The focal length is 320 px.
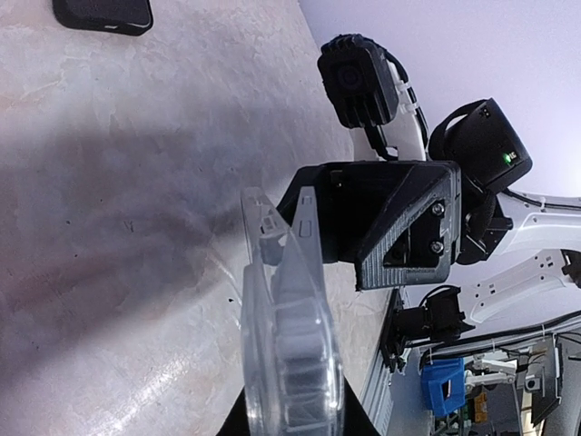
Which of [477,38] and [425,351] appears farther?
[425,351]

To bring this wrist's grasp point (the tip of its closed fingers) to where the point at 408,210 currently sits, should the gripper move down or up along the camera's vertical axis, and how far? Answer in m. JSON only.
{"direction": "up", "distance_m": 0.054}

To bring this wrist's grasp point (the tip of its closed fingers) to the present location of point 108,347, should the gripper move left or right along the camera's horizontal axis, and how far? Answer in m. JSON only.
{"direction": "left", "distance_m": 0.086}

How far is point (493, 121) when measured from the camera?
0.210m

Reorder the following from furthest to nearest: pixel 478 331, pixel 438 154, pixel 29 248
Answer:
pixel 478 331, pixel 438 154, pixel 29 248

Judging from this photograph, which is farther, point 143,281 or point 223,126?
point 223,126

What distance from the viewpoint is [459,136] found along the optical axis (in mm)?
227

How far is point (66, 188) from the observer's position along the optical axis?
0.407 feet

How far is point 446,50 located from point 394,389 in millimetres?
681

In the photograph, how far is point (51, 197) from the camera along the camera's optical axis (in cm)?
11.6

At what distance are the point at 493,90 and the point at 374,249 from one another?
64.3cm

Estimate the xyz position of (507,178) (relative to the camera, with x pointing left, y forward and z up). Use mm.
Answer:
(-169, 210, 31)

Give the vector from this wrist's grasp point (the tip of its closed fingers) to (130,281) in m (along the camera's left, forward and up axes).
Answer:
(0.082, 0.051, 0.019)

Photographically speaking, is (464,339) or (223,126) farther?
(464,339)

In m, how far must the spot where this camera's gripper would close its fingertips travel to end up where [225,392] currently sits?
0.113

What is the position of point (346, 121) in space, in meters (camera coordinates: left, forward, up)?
(-0.033, 0.183, 0.058)

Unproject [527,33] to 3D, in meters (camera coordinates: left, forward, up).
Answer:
(-0.510, 0.475, 0.399)

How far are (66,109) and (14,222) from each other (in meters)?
0.065

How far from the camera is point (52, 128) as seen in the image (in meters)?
0.120

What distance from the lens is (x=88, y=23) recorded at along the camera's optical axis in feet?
0.444

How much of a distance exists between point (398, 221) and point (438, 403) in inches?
33.45

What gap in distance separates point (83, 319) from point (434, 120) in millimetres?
691

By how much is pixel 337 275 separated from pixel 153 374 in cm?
27.9

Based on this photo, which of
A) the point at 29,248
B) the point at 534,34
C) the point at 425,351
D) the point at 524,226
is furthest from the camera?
the point at 425,351

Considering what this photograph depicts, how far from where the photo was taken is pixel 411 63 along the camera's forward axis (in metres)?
0.603

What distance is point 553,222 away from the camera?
0.270 m

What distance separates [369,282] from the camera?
0.428 feet
